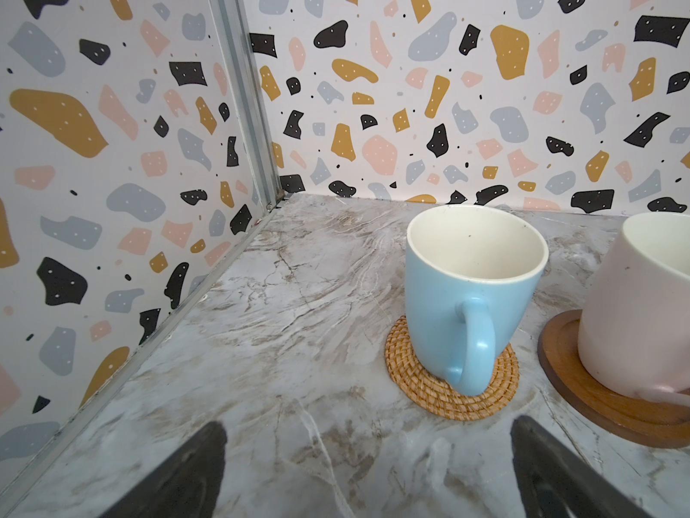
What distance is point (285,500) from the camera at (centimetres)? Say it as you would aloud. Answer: seventeen centimetres
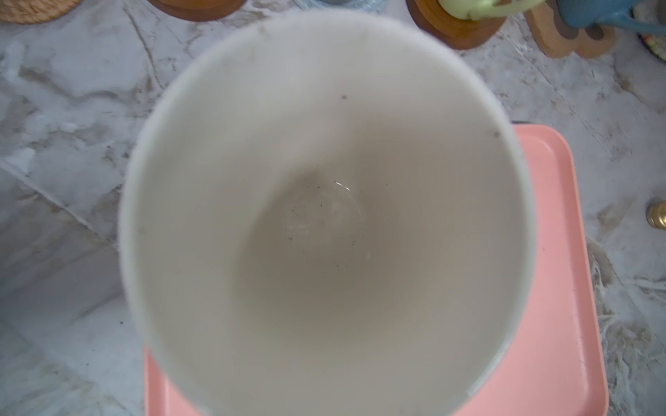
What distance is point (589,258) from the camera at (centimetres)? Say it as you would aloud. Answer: twenty-four centimetres
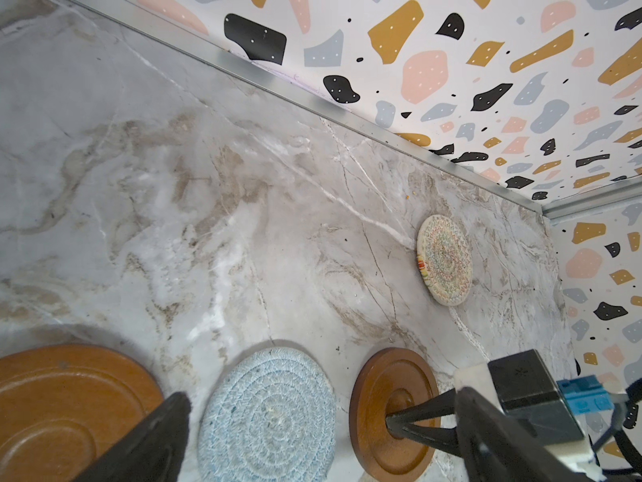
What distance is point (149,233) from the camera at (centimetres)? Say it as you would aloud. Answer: eighteen centimetres
